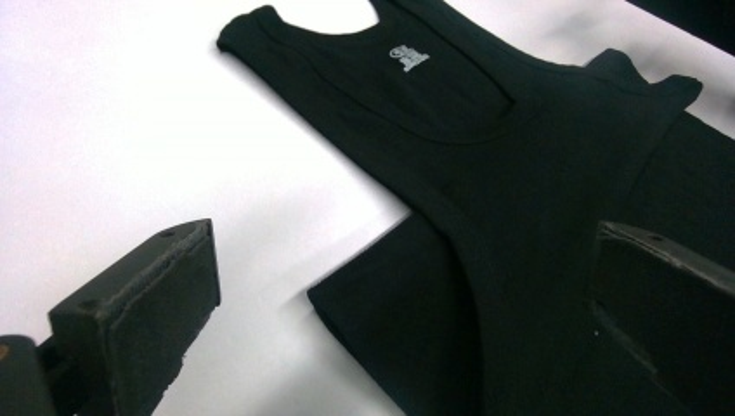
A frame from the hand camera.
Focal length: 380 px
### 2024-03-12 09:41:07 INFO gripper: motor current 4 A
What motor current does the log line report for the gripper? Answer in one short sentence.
The log reports a motor current of 4 A.

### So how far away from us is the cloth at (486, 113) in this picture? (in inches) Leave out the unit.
10.2

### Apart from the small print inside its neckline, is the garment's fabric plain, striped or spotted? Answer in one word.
Plain

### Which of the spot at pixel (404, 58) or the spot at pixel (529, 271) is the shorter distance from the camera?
spot at pixel (529, 271)

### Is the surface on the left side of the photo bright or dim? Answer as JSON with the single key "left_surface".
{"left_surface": "bright"}

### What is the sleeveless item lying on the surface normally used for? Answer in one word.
Wearing

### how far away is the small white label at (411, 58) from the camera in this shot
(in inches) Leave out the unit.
10.9

